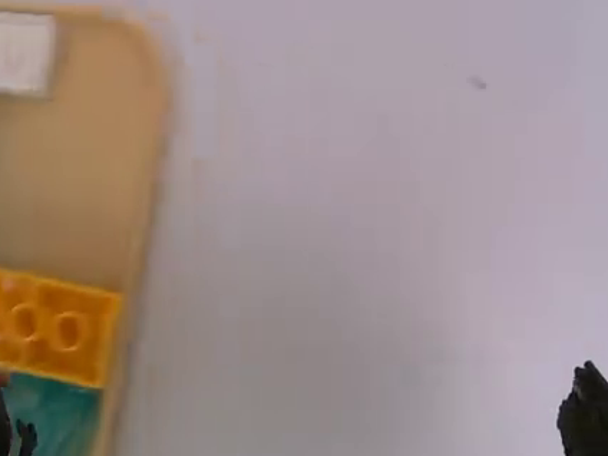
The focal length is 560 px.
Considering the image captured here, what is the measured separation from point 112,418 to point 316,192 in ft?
0.364

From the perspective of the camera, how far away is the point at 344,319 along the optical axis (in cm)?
20.7

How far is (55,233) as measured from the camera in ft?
0.707

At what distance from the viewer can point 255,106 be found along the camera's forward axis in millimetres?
219

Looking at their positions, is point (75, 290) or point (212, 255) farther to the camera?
point (212, 255)

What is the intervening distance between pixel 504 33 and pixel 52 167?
185 mm

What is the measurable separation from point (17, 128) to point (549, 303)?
0.216 metres

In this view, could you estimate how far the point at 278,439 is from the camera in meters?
0.203

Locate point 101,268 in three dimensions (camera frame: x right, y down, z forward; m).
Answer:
(-0.078, 0.016, 0.212)

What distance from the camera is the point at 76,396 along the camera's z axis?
19.6 cm

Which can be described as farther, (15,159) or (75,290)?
(15,159)

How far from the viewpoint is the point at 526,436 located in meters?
0.199

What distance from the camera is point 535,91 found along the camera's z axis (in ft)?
0.699

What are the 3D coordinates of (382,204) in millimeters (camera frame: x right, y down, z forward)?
(29, -9, 211)

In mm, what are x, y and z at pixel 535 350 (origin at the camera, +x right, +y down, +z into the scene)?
(81, 43, 202)

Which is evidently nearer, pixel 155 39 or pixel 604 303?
pixel 604 303

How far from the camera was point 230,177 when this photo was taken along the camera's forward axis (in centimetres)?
21.6

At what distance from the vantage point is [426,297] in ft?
0.677

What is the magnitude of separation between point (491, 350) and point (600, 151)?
0.274 feet

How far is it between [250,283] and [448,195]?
0.081 m

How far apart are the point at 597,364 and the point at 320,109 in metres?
0.135
